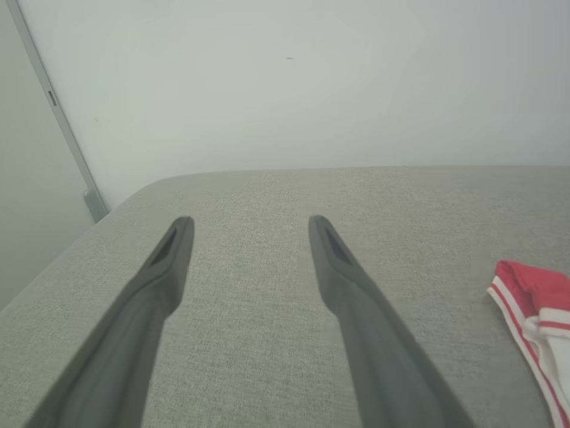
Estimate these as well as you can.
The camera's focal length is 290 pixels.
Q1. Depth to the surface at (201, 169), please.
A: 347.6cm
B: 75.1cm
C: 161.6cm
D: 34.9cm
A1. B: 75.1cm

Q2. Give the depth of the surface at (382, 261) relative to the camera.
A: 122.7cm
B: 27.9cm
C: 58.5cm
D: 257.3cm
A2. B: 27.9cm

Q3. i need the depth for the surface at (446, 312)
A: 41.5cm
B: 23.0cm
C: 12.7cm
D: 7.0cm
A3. B: 23.0cm

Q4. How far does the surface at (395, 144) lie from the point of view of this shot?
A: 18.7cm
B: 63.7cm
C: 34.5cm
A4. B: 63.7cm

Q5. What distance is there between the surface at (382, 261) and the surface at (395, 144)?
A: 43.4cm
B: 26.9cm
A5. A: 43.4cm

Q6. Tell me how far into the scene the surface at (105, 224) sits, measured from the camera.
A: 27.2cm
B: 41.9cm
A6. B: 41.9cm

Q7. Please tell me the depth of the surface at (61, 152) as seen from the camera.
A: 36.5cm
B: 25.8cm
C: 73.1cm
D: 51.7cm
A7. C: 73.1cm

